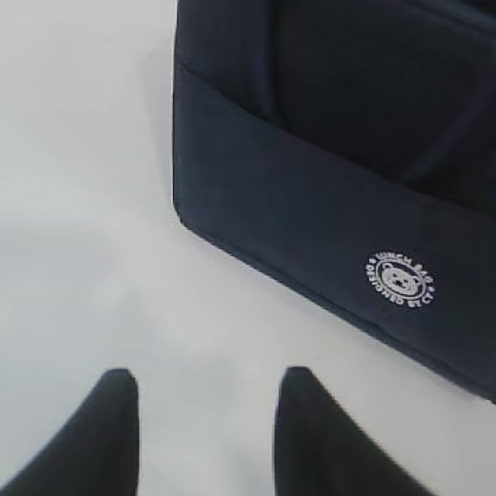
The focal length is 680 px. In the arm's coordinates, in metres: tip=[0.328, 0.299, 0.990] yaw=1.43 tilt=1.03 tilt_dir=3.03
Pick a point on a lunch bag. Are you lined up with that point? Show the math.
Lunch bag: at (403, 148)
Where the gripper would land if it went straight down: below the picture
Offset right in the picture ≈ 0.078 m
Offset up in the picture ≈ 0.153 m
Picture right, in the arm's axes = (cos(yaw), sin(yaw)) = (cos(1.43), sin(1.43)) = (0.140, 0.990)
Picture up, in the arm's axes = (-sin(yaw), cos(yaw)) = (-0.990, 0.140)
Move = offset right · picture right + offset up · picture up = 0.078 · (0.140, 0.990) + 0.153 · (-0.990, 0.140) = (-0.141, 0.099) m
New position = tip + move = (0.328, 0.299) + (-0.141, 0.099) = (0.187, 0.398) m
Length of the move = √((-0.141)² + 0.099²) = 0.172 m
Lined up (within 0.02 m)? 0.172 ≥ 0.02, so no
